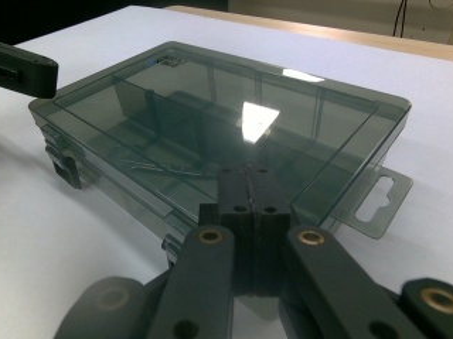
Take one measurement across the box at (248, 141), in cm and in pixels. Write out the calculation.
Actual span ≈ 20.7 cm
Opposite edges: (54, 163), (403, 125)
Apparent span = √((403 - 54)² + (163 - 125)²) = 351 px
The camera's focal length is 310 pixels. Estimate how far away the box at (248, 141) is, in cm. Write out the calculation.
Depth = focal length · actual span / apparent span = 310 · 20.7 / 351 = 18.3 cm
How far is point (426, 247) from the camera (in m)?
0.15
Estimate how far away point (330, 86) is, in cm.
19.0
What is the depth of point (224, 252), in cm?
6.5
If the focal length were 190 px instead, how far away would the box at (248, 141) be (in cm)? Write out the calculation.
Depth = focal length · actual span / apparent span = 190 · 20.7 / 351 = 11.2 cm
